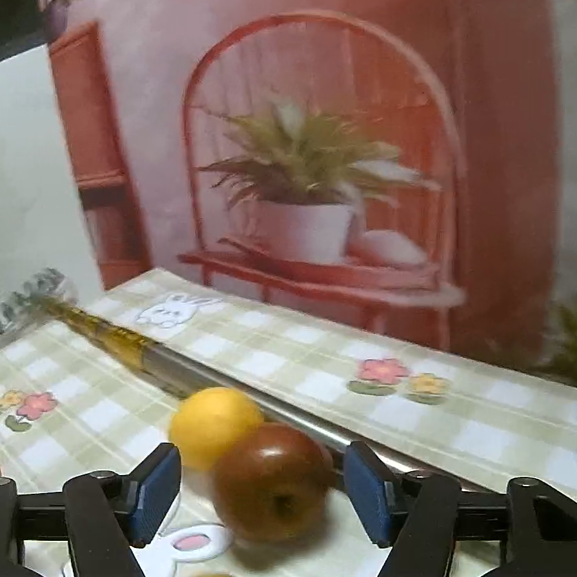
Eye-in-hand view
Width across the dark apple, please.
About 2.4 in across.
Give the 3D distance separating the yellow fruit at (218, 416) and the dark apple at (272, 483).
It's about 2.5 in.
